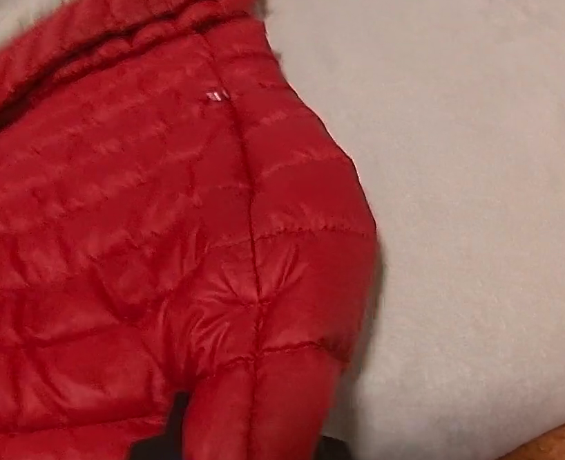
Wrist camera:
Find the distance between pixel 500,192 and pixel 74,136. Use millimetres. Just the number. 214
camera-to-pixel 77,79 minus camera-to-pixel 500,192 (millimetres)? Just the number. 126
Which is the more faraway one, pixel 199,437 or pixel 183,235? pixel 183,235
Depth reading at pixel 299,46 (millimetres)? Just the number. 262
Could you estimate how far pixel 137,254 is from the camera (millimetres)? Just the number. 146
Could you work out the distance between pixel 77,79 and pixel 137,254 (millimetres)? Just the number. 201
